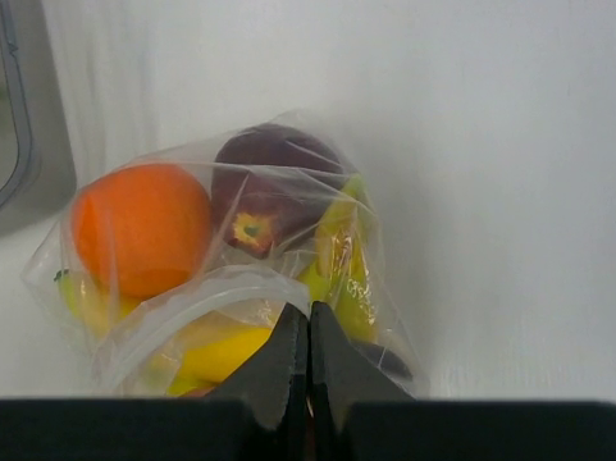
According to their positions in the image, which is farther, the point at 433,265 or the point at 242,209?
the point at 433,265

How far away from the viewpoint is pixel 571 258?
30.6cm

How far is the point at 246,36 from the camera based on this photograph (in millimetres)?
381

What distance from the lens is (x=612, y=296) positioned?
29.7 cm

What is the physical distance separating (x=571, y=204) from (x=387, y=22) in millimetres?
179

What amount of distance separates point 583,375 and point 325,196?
0.615 ft

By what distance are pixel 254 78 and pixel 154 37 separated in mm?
92

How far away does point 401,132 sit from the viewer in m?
0.343

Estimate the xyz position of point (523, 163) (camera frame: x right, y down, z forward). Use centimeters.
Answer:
(14.0, -4.3, 32.4)

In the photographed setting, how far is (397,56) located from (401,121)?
48 millimetres

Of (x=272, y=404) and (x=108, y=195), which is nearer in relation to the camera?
(x=272, y=404)

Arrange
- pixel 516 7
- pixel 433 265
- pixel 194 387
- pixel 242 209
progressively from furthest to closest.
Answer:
1. pixel 516 7
2. pixel 433 265
3. pixel 242 209
4. pixel 194 387

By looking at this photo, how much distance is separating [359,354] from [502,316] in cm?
23.4

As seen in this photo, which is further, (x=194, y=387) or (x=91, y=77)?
(x=91, y=77)

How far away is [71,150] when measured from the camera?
387mm

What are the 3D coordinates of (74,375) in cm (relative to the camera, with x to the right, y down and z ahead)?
(-16.2, 10.1, 34.6)

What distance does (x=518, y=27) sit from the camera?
1.130ft

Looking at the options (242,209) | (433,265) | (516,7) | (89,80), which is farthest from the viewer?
(89,80)

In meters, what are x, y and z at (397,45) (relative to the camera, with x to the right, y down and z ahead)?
(0.063, -0.131, 0.357)

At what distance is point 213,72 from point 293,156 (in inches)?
5.11

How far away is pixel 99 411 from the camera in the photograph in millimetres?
34

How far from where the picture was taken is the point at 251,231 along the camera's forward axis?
0.256 m

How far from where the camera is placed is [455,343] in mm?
307
